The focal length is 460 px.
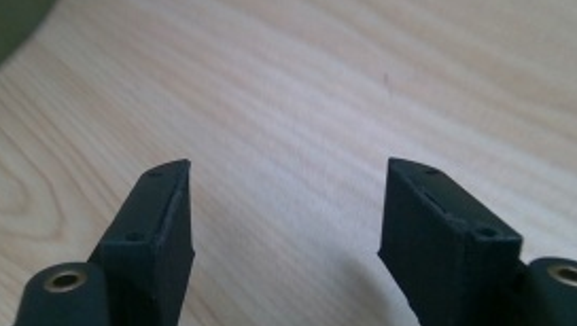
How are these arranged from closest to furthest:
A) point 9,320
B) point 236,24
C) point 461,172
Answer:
point 9,320, point 461,172, point 236,24

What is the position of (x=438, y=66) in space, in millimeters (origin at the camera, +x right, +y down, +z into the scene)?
(49, -32, 155)

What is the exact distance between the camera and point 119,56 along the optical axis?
0.154m

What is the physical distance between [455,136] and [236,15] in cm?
8.5

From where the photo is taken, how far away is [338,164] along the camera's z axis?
0.135 m

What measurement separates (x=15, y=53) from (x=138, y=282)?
12.6cm

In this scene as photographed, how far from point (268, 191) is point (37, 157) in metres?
0.070

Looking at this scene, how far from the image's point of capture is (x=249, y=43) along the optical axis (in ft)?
0.520

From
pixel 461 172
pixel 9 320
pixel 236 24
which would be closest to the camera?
pixel 9 320

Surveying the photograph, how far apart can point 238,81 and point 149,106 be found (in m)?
0.030

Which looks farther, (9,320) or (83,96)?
(83,96)

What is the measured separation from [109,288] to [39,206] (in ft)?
0.237

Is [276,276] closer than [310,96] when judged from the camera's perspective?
Yes

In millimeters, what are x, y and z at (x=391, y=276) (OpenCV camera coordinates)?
(25, 28, 114)

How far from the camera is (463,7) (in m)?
0.171

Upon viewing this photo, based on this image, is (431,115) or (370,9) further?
(370,9)

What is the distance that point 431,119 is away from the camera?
0.144 meters

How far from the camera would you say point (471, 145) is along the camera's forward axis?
14.0cm

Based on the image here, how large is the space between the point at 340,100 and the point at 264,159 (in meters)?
0.032

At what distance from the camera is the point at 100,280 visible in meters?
0.062

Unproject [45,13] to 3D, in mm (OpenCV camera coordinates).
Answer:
(-89, -55, 161)

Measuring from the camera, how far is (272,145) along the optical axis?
0.451ft

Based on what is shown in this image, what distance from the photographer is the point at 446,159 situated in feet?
0.449
